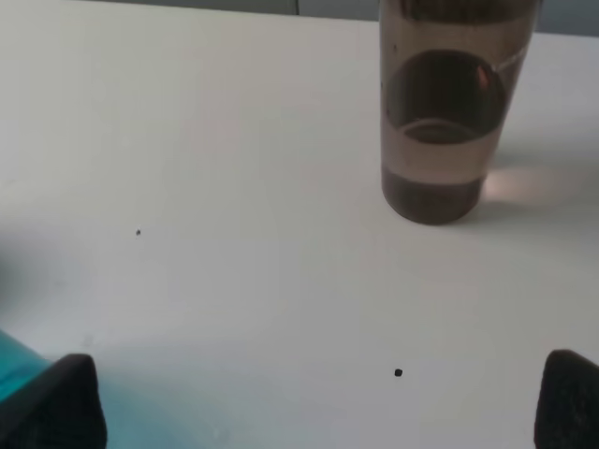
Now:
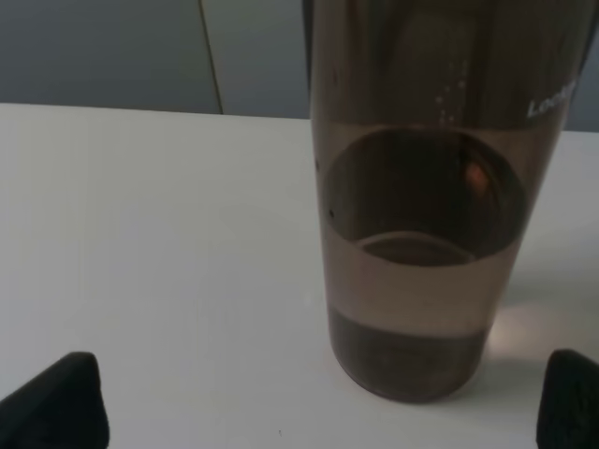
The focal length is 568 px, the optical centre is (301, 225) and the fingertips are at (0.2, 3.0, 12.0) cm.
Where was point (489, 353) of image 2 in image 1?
[487, 195]
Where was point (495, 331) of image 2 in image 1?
[491, 182]
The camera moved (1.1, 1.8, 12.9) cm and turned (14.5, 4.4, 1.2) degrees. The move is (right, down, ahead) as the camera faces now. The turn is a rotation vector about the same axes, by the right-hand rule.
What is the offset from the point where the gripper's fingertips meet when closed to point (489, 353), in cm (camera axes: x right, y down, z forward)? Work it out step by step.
Match in image 1: (487, 195)
Lens distortion: small
With the camera's turn undone = (487, 195) rotated by (-14.5, -4.4, -1.2) degrees = (443, 336)
Disparity in x = 443 − 489 = -46 px
Pixels from centre = 443 − 301 = 142 px
Depth = (focal length × move right − pixels from centre × move ahead) / disparity = (568 × 1.1 − 142 × 12.9) / (-46) = (624.8 − 1831.8) / (-46) = -1207 / (-46) = 26.2 cm
Right of the camera = (x − centre x) × depth / focal length = (489 − 301) × 26.2 / 568 = 8.7 cm
Down from the camera = (y − centre y) × depth / focal length = (353 − 225) × 26.2 / 568 = 5.9 cm
Offset = (right, down, depth) − fingertips = (8.7, 5.9, 26.2) − (0.2, 3.0, 12.0) = (8.5, 2.9, 14.2) cm
Between the fingers? no
